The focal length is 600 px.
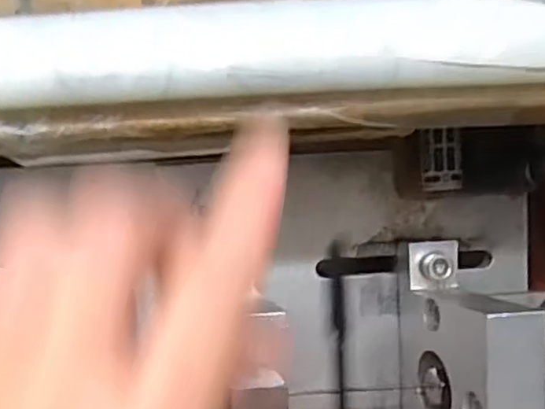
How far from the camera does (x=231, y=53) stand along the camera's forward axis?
6.54 inches

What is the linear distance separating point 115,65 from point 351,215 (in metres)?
0.135

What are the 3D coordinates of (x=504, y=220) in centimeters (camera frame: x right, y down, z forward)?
(9.7, 0.8, 27.9)

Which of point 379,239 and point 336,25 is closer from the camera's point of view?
point 336,25

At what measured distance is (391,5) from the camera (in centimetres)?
17.6

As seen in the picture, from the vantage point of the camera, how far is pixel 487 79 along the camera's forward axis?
17.9cm

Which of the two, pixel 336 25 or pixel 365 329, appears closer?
pixel 336 25

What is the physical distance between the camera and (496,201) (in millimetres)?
279

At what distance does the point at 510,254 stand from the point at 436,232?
0.033m

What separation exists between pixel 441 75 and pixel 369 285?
0.114 m

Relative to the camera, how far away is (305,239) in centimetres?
26.2

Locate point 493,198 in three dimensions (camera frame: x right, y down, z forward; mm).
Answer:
(92, -1, 279)

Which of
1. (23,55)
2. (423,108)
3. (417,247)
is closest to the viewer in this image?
(23,55)

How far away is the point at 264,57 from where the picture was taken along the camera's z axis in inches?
6.59

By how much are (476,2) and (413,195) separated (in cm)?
10.4

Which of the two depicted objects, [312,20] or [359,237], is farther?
[359,237]

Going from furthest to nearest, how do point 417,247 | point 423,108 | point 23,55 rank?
point 417,247 > point 423,108 > point 23,55

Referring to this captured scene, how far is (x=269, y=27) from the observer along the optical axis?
170 mm

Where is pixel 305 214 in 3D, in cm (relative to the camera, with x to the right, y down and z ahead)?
(1.3, 0.5, 26.3)

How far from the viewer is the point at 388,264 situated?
26.8 cm

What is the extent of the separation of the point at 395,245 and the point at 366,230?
0.047ft

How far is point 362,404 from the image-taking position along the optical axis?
0.265 m
